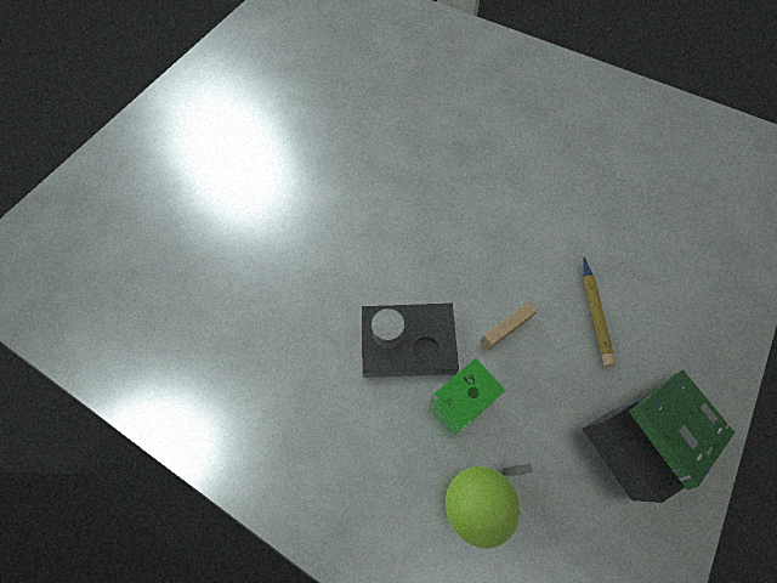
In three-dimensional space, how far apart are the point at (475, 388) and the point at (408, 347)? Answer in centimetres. 8.7 centimetres
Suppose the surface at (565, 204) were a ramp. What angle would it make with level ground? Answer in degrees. 0°
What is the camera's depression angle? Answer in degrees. 66°
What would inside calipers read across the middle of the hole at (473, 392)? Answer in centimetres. 1.2 centimetres
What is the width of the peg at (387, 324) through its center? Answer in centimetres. 3.5 centimetres
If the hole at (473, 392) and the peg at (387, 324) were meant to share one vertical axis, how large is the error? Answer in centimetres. 11.2 centimetres
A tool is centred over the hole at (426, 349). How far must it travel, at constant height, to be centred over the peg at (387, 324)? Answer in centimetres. 4.6 centimetres
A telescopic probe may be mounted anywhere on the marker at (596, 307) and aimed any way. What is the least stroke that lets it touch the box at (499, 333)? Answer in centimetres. 7.0 centimetres
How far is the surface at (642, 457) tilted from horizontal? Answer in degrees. 0°
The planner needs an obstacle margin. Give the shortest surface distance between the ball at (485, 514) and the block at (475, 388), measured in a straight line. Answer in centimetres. 3.4 centimetres
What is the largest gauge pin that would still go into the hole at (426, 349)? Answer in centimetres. 3.0 centimetres
